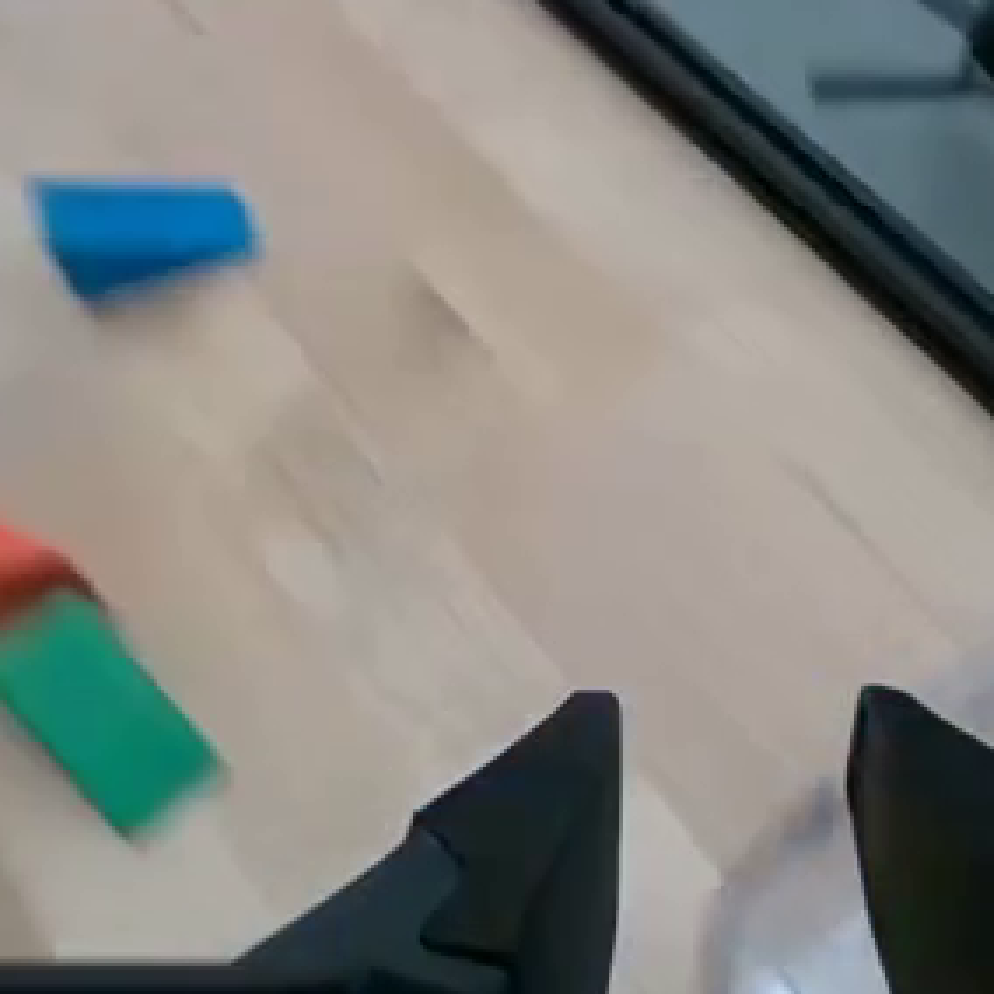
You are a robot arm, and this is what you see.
true length of the green block near (x=64, y=673): 0.06 meters
3D dist the green block near (x=64, y=673) to the blue block near (x=134, y=232): 0.15 meters
